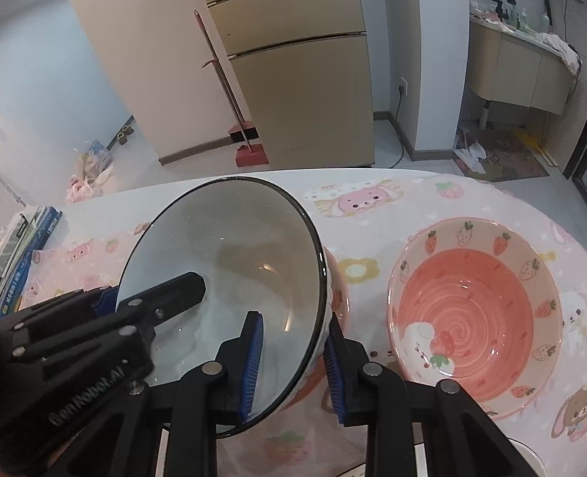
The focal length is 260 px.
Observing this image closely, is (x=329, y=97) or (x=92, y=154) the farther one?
(x=92, y=154)

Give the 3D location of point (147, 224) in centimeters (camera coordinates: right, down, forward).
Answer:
(-18.6, -2.0, 29.4)

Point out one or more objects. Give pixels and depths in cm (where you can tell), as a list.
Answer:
- pink dish (338, 293)
- pink strawberry bowl (476, 314): 14.9 cm

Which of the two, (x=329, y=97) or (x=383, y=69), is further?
(x=383, y=69)

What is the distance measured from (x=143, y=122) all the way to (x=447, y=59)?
1831mm

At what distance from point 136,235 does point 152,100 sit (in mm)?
1551

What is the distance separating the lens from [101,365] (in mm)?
55

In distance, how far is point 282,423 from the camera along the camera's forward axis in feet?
0.474

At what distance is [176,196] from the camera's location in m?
0.310

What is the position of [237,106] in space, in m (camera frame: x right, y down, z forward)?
(-0.290, -0.698, 1.223)

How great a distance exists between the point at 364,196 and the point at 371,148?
3.385 ft

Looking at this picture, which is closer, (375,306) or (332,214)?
(375,306)

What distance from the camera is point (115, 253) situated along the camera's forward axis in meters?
0.279

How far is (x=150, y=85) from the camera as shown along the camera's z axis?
124.1cm

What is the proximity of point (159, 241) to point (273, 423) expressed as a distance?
5.55 inches

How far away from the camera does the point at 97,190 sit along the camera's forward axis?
6.247 ft

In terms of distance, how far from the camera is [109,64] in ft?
3.464

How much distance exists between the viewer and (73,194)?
5.540 feet
